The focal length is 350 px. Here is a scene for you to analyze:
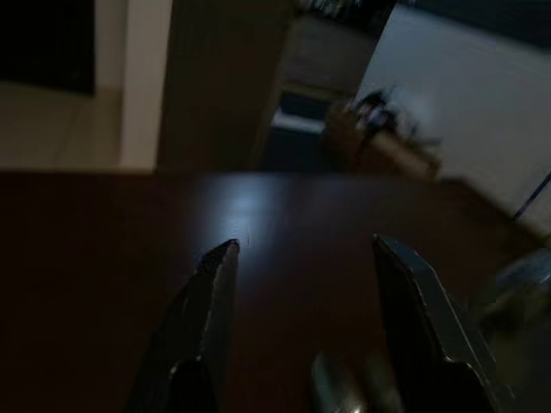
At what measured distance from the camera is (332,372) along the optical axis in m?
0.270

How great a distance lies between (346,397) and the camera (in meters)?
0.258

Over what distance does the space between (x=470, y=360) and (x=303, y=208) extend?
14.96 inches

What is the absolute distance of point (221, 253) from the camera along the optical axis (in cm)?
9.9

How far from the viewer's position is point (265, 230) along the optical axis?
390 millimetres

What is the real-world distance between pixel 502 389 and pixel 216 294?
0.061 metres

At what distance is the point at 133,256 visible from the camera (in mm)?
299

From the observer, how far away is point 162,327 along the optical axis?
0.075 meters

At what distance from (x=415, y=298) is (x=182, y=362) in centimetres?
5.2

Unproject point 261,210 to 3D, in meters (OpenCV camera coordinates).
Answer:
(-0.021, 0.005, 0.417)

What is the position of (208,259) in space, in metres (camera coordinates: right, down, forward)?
(-0.019, 0.015, 0.096)

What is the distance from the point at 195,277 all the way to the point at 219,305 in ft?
0.033

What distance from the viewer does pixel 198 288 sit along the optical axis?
0.082 meters

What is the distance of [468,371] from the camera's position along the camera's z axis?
0.214 feet

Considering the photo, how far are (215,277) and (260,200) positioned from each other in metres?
0.349

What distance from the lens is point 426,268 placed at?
0.086 meters

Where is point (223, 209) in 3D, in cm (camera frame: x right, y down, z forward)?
(-6.4, 0.4, 39.8)
